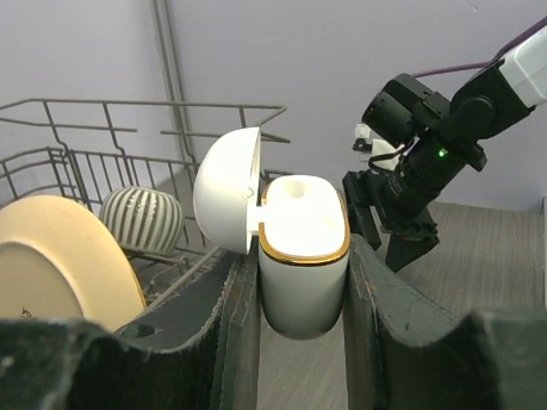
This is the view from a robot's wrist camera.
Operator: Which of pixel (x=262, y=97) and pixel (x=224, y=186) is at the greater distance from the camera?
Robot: Pixel (x=262, y=97).
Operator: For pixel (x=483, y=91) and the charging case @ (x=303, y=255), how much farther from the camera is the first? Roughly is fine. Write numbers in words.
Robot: Thirty-one centimetres.
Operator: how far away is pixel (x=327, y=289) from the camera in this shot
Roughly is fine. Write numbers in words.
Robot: Eleven centimetres.
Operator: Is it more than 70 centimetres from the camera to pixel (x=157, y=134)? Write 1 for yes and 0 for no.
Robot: 1
